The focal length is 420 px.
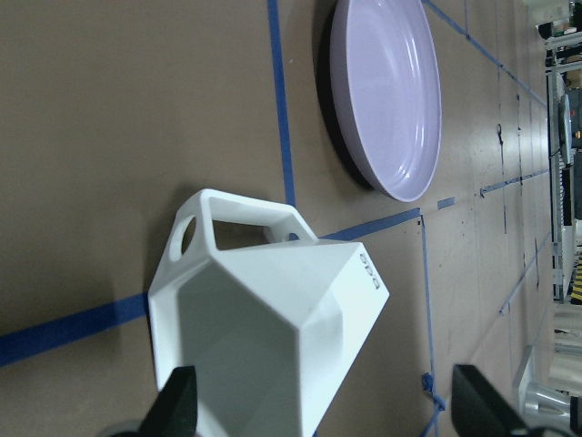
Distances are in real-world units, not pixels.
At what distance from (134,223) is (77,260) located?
0.027 meters

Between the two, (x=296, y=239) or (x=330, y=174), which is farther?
(x=330, y=174)

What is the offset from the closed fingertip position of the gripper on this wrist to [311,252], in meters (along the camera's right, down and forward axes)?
(-0.004, -0.043, 0.033)

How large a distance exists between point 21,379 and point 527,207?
4.065ft

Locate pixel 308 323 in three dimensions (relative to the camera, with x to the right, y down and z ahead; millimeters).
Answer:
(5, 38, 149)

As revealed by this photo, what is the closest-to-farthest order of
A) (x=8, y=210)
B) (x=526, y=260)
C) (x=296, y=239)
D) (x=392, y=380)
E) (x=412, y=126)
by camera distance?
(x=8, y=210)
(x=296, y=239)
(x=392, y=380)
(x=412, y=126)
(x=526, y=260)

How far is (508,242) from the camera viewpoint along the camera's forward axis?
0.895 m

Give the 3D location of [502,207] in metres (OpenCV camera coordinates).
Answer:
(0.417, -0.022, 0.844)

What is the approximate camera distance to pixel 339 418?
1.019 feet

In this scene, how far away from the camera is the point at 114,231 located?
0.555ft

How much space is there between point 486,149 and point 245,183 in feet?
2.033

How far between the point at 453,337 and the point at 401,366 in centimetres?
17.5

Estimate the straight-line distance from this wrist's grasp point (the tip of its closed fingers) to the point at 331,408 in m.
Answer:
0.162

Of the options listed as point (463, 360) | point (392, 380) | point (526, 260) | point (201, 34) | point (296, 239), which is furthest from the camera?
point (526, 260)

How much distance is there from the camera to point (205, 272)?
0.522ft

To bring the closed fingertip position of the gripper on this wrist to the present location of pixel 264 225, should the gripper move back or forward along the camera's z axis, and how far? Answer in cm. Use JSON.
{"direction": "forward", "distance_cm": 7.7}

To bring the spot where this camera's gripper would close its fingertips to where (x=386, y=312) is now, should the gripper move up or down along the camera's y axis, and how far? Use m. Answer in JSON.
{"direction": "down", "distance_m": 0.027}

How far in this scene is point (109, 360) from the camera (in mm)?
167

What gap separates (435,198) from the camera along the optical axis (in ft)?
1.639

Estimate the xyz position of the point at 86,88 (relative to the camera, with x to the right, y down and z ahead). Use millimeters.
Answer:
(-80, -50, 162)

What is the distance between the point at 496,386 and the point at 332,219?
0.649m

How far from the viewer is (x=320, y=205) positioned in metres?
0.295

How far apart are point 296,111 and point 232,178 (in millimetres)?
77

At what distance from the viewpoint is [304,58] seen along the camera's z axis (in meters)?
0.281

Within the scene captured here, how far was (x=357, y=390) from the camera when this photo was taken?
13.16 inches

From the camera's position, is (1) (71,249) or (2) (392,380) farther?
(2) (392,380)
